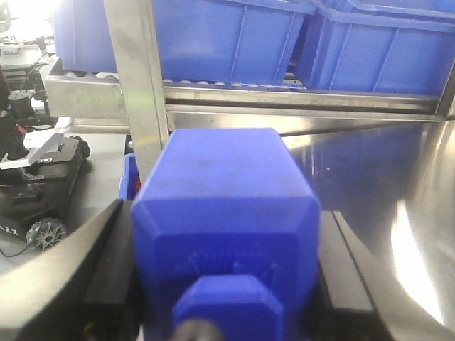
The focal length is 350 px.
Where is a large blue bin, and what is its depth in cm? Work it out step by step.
Pixel: (226, 205)
Endpoints: (134, 232), (318, 232)
Apparent size = 318 - 134 = 184 px
Actual size ~ 4.0 cm
Distance = focal length * actual size / apparent size = 350 * 4.0 / 184 = 7.6 cm
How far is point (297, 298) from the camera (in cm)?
7.8
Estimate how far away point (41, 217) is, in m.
1.32
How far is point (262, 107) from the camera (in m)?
0.67
